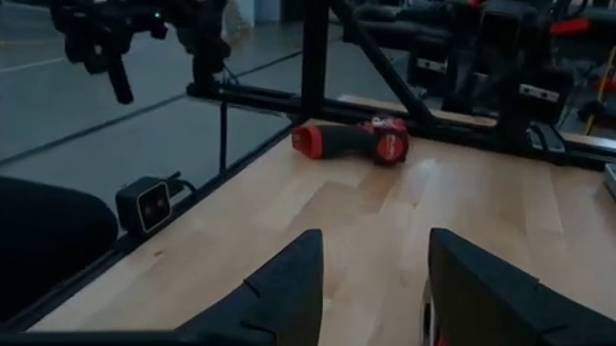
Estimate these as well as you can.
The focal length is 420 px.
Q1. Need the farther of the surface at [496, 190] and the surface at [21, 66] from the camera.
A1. surface at [21, 66]

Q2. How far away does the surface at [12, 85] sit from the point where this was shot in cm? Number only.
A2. 348.1

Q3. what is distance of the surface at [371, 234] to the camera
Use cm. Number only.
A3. 46.5

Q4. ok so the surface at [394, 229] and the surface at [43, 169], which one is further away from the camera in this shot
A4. surface at [43, 169]

